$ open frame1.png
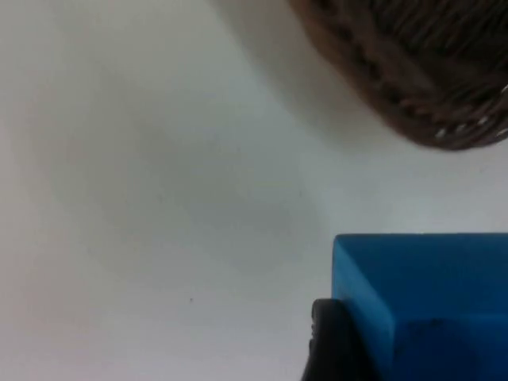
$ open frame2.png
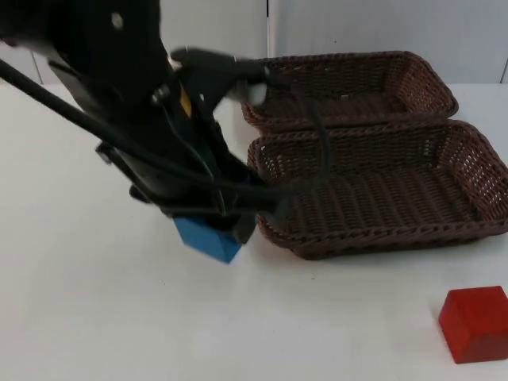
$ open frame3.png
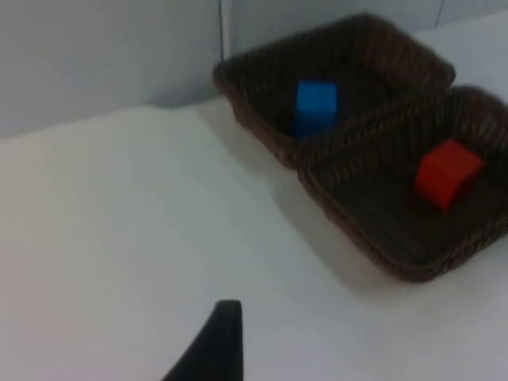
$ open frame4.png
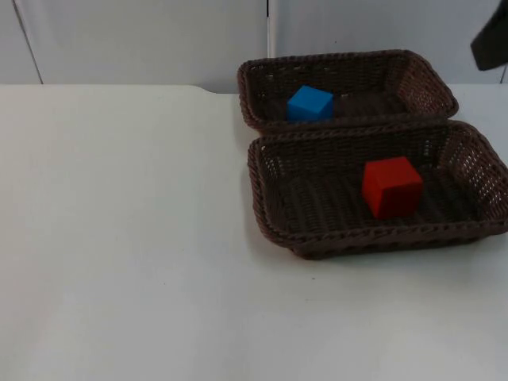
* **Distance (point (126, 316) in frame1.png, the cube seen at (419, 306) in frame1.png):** 17.9 cm.
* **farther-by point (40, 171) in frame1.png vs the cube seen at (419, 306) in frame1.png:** 14.6 cm.
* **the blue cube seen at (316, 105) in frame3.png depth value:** 59.7 cm.
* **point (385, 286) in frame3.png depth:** 51.3 cm.
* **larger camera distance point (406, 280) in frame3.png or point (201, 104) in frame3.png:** Point (201, 104) in frame3.png.
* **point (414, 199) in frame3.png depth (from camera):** 57.4 cm.
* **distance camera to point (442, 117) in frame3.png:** 63.5 cm.
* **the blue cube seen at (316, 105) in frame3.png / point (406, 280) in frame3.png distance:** 24.7 cm.
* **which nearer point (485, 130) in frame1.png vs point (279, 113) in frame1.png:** Point (485, 130) in frame1.png.
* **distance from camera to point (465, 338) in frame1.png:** 7.8 cm.
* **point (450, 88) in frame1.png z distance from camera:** 18.4 cm.
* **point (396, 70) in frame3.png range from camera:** 70.7 cm.
